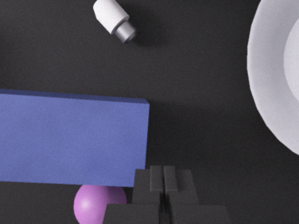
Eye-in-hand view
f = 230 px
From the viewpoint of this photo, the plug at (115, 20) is 17 cm away.
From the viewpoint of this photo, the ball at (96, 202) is 16 cm away.
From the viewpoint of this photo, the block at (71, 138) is 14 cm away.
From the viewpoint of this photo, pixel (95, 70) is 19 cm away.
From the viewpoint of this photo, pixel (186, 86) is 20 cm away.
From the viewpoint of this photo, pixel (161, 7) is 19 cm away.
